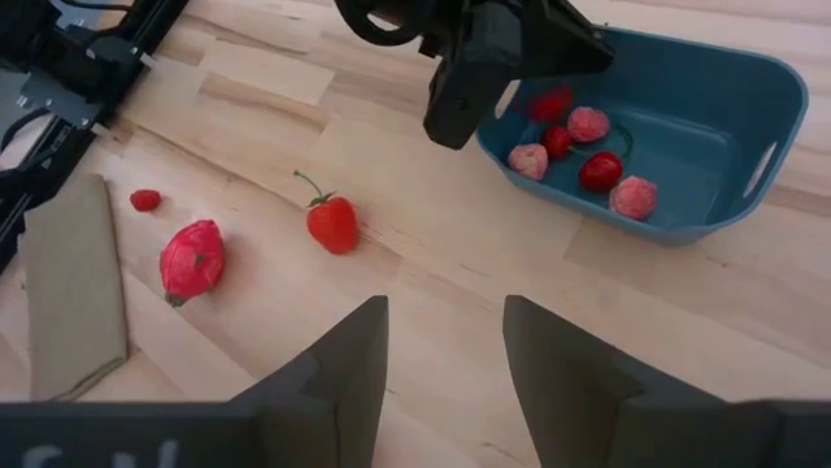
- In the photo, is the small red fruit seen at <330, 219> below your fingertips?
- No.
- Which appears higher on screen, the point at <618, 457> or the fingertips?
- In the frame, the fingertips appear higher than the point at <618, 457>.
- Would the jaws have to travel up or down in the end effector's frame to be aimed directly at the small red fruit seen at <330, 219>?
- In gripper coordinates, the vertical direction toward the small red fruit seen at <330, 219> is down.
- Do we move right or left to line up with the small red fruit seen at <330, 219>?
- The small red fruit seen at <330, 219> lies to the gripper's left.
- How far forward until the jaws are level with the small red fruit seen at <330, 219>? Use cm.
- Ignoring sideways offset, the small red fruit seen at <330, 219> is ahead of the fingertips along the tool axis by 20.6cm.
